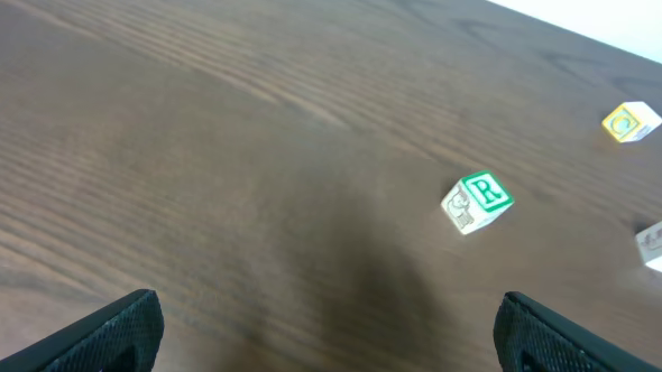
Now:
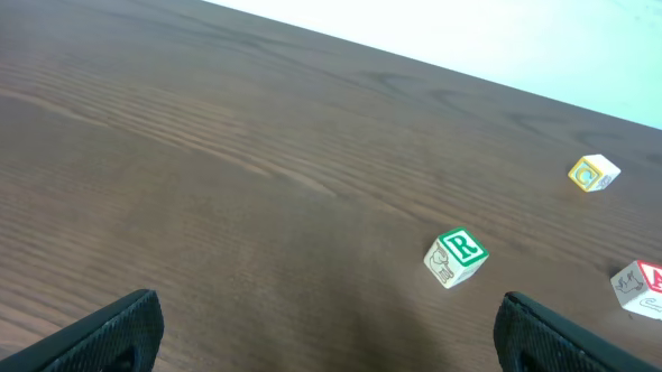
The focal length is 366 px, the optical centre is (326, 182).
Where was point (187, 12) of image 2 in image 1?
out of view
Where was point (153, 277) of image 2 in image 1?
[149, 204]
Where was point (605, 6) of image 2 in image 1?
out of view
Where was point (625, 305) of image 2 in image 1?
[649, 262]
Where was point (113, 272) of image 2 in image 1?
[107, 197]
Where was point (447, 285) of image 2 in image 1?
[464, 230]
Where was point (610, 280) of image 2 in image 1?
[636, 236]
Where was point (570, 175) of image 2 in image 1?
[604, 123]
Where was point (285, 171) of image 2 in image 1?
[295, 100]
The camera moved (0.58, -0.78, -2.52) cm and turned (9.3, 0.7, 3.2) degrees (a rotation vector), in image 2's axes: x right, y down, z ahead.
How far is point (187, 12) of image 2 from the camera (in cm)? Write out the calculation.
Match in image 1: out of view, so can't triangulate
Estimated depth ≈ 55.4 cm
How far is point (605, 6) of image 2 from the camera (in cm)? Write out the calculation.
Match in image 1: out of view, so can't triangulate
Estimated depth ≈ 49.5 cm
